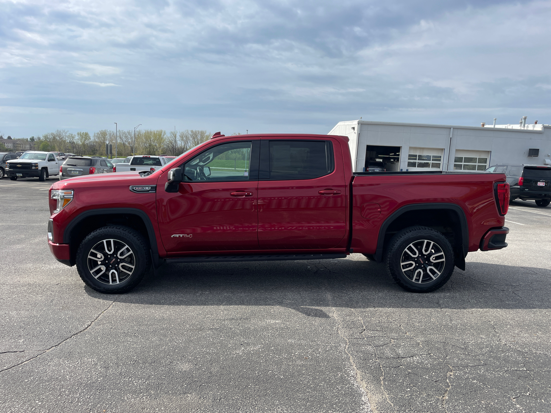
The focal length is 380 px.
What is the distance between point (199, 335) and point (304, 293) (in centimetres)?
162

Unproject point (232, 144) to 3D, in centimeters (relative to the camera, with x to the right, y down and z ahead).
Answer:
(-54, -79, 486)

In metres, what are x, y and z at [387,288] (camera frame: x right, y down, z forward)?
(1.49, 1.09, 5.07)

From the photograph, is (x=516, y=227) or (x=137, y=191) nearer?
(x=137, y=191)

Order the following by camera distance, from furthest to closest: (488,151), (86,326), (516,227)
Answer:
(488,151), (516,227), (86,326)

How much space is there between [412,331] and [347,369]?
1.03 meters

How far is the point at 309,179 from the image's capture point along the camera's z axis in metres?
4.74

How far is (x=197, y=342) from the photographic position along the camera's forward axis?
11.4ft

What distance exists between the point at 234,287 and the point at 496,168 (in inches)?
687

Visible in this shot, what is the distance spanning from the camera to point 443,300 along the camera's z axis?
464cm

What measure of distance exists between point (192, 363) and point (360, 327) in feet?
5.52

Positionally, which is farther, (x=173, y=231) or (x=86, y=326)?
(x=173, y=231)

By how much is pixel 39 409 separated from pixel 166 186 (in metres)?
2.57

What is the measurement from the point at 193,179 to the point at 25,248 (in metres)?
4.33

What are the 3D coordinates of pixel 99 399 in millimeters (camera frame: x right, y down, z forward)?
(-1225, 1345, 2656)

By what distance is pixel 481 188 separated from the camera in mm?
4789

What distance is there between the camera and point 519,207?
16203 mm

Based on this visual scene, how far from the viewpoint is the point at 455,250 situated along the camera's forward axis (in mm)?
5074

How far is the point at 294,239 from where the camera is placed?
4.77 m

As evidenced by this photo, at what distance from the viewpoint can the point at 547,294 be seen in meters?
4.94

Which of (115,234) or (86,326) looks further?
(115,234)

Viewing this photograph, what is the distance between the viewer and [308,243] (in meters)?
4.82

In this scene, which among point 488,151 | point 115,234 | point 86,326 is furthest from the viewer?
point 488,151
